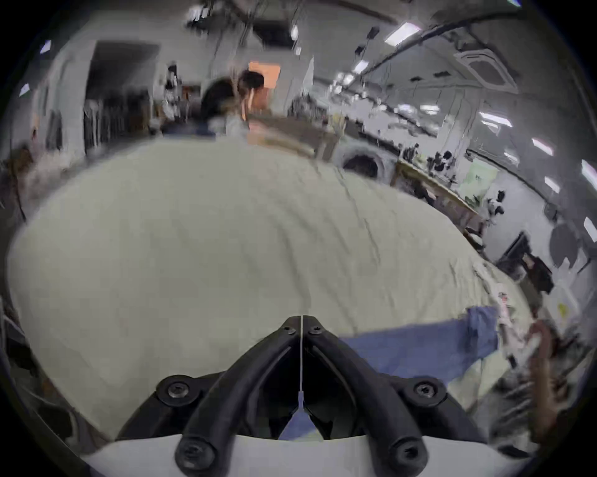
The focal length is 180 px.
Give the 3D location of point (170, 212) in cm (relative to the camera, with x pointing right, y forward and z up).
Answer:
(-24.5, 28.0, 5.1)

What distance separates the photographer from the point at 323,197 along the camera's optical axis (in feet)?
1.73

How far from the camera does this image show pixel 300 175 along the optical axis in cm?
62.0

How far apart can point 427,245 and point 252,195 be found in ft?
1.99

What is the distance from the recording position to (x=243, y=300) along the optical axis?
0.22 metres

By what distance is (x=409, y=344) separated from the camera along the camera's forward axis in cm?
23.6

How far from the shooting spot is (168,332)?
14.8 centimetres

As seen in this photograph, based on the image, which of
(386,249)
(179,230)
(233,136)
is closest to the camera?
(179,230)

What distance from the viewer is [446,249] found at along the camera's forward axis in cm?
57.6

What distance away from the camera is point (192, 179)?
0.38 meters

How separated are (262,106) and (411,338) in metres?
1.87

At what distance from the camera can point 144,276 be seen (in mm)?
179

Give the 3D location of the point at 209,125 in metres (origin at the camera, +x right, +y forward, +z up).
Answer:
(-0.799, 1.240, 1.012)

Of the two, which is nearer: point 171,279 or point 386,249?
point 171,279

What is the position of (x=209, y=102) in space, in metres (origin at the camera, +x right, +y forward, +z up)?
(-0.752, 1.080, 1.154)

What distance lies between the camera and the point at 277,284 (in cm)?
25.3

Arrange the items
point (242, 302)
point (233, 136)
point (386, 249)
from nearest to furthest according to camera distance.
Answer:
point (242, 302)
point (386, 249)
point (233, 136)

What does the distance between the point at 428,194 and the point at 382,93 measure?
18.528ft

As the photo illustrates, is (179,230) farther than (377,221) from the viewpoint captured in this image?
No

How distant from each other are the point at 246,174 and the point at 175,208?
0.26 meters

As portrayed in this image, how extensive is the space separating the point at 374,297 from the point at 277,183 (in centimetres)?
39.9

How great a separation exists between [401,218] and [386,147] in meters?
1.04

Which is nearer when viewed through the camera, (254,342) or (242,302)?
(254,342)
